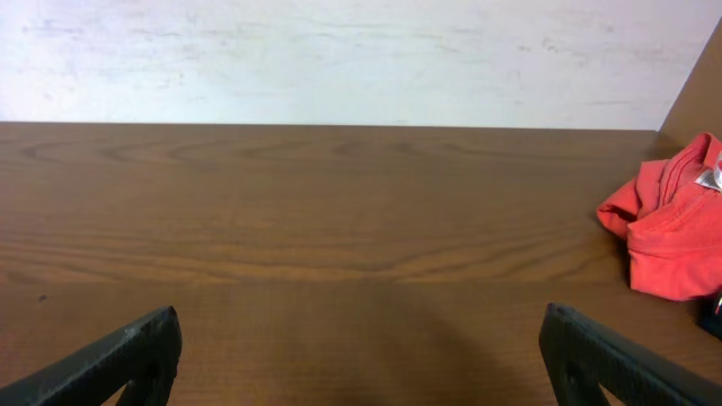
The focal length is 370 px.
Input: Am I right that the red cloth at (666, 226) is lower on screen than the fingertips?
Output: No.
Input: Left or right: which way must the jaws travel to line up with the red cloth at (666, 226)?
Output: Right.
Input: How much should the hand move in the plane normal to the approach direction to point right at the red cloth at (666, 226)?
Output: Right 0.266 meters / down 0.079 meters.
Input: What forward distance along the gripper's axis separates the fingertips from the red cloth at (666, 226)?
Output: About 0.207 meters.
